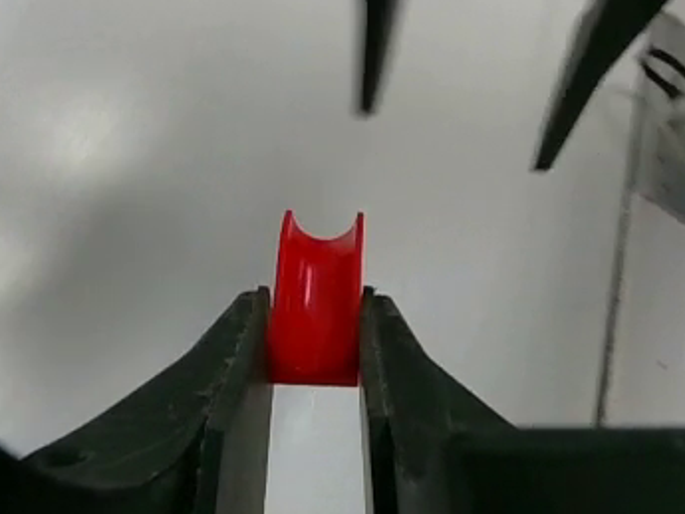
**Question:** Estimate how far from the lens pixel x=271, y=175 is.
**Answer:** About 41.5 cm

**Question:** Which has the lower depth value, pixel x=447, y=393 or pixel x=680, y=453?
**Answer:** Pixel x=680, y=453

**Question:** Looking at this photo, what's the depth of pixel x=614, y=356?
**Answer:** About 49.9 cm

**Question:** how far away is pixel x=308, y=143 from the camera in this shot
**Answer:** About 43.4 cm

**Question:** Depth estimate for pixel x=598, y=316, please.
**Answer:** About 50.8 cm

